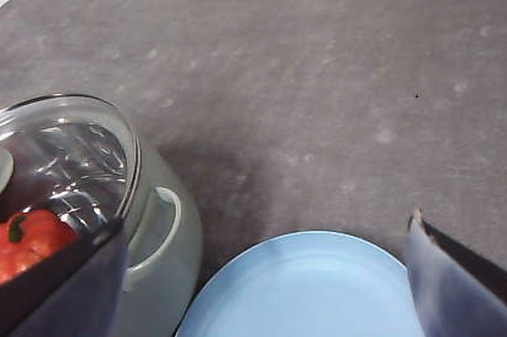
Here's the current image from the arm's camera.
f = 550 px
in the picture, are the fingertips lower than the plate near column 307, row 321 No.
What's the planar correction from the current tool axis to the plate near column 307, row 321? Right: 3.1 cm, then down: 21.8 cm.
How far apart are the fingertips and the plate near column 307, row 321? 31.2 cm.
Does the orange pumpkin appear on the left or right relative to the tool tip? Left.
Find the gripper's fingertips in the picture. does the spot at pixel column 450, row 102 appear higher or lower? Higher.
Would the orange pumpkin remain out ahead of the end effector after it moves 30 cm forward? No.
